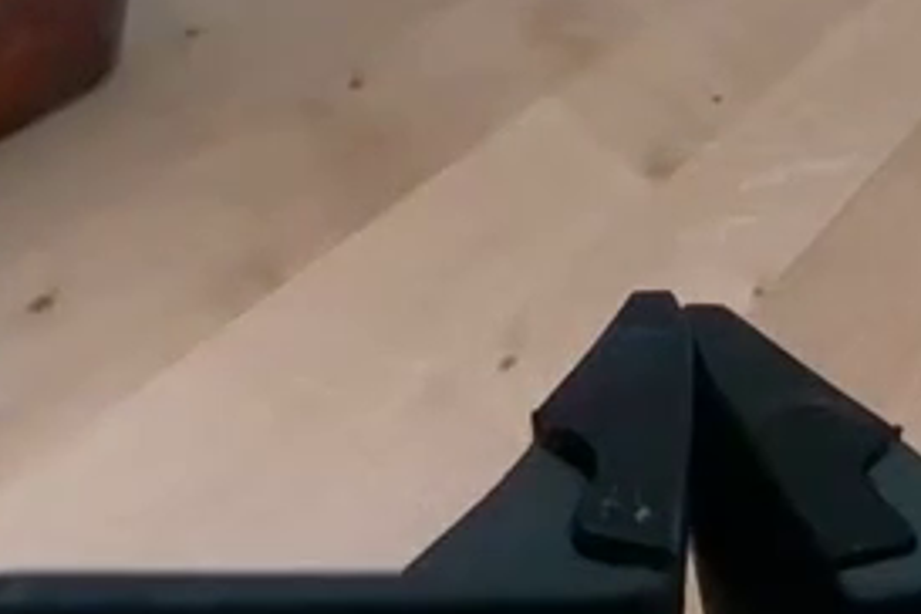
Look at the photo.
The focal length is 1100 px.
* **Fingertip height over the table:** 17.1 cm
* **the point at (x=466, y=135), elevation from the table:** 0.0 cm
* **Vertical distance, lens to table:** 26.3 cm
